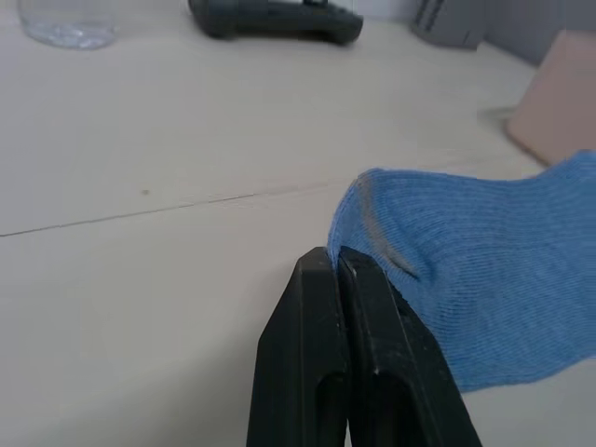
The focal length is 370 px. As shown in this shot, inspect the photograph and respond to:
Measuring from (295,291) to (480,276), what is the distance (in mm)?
83

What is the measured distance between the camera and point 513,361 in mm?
119

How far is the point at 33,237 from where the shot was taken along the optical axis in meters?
0.160

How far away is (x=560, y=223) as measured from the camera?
14.4cm

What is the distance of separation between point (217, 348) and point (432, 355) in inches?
3.97

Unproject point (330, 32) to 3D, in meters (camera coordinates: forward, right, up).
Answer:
(0.466, 0.037, 0.245)

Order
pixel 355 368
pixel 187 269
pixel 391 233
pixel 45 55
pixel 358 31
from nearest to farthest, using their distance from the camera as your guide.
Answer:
pixel 355 368, pixel 391 233, pixel 187 269, pixel 45 55, pixel 358 31

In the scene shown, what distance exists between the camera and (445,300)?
11.7cm

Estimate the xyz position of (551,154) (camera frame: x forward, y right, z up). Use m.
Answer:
(0.335, 0.232, 0.064)

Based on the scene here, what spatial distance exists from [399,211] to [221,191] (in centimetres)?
12.3

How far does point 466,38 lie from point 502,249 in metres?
0.642

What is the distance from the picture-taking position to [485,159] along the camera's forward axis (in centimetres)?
32.9

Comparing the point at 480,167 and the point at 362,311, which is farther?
the point at 480,167

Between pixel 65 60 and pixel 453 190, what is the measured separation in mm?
322

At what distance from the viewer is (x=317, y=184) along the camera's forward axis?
0.773 ft

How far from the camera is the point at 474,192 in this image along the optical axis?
5.32 inches

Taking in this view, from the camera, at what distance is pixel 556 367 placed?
12.6cm

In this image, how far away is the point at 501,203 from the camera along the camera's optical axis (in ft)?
0.457

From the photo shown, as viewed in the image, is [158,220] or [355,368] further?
[158,220]

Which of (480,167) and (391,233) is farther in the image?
(480,167)

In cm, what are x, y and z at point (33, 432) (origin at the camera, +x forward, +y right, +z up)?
(11.0, -8.2, -6.4)

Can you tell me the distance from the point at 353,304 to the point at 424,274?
0.062 m

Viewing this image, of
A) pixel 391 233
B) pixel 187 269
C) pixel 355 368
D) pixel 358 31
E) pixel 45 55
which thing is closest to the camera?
pixel 355 368
